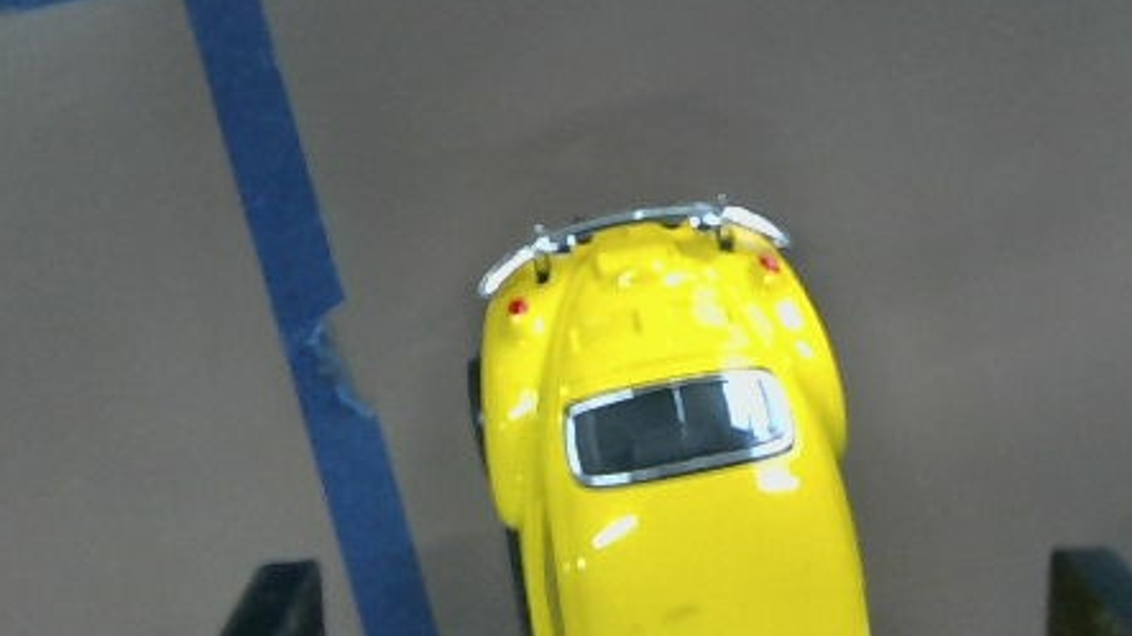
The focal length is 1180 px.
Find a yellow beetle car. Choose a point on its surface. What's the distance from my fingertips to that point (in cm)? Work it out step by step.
Where the fingertips would meet: pixel (680, 589), depth ~ 16.0 cm
Yellow beetle car: pixel (655, 381), depth ~ 14.4 cm
Ahead = object depth - fingertip depth = 14.4 - 16.0 = -1.6 cm
Right of the fingertips ~ -0.4 cm
Down from the fingertips ~ -3.1 cm
Total distance = sqrt(ahead**2 + right**2 + down**2) = sqrt((-1.6)**2 + (-0.4)**2 + (-3.1)**2) = 3.5 cm
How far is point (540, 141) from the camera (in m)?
0.17
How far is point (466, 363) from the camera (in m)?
0.17
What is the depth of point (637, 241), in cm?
15.6
